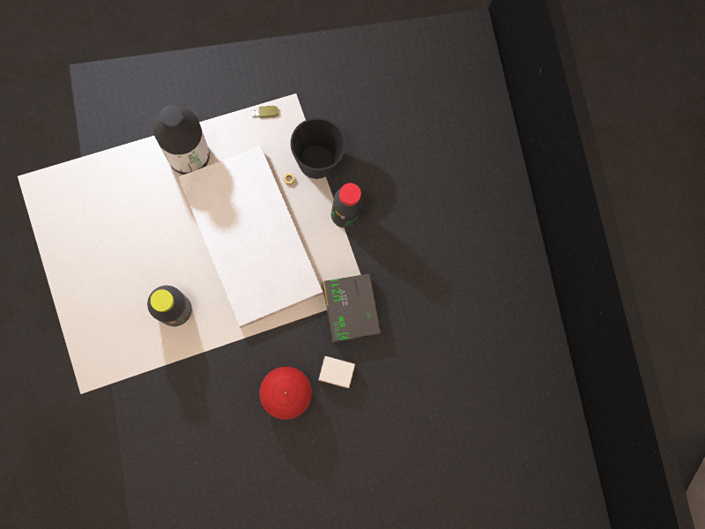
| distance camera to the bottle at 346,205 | 1.03 m |
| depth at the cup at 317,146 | 1.15 m |
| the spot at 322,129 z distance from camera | 1.10 m |
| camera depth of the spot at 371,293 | 1.09 m |
